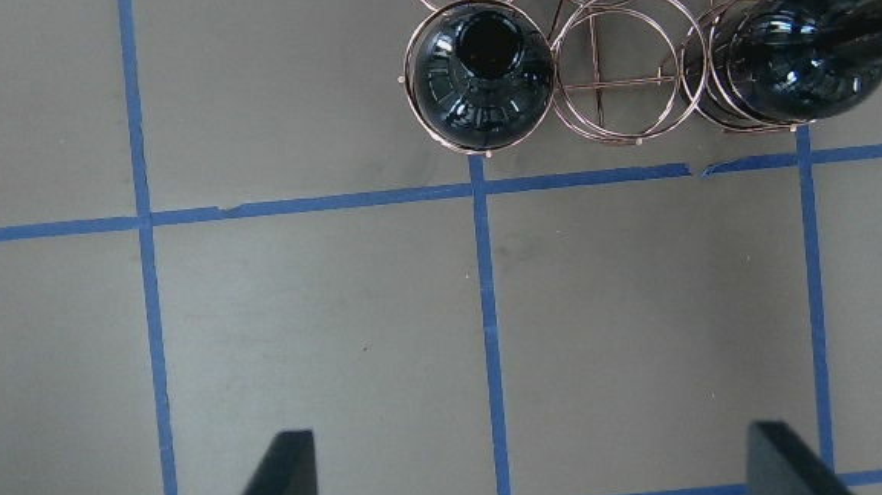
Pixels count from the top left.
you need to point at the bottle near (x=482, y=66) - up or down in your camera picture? up
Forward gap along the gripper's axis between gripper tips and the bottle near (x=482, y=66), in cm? 10.7
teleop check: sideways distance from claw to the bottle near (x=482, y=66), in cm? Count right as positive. -0.9
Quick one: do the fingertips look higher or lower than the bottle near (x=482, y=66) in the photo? lower
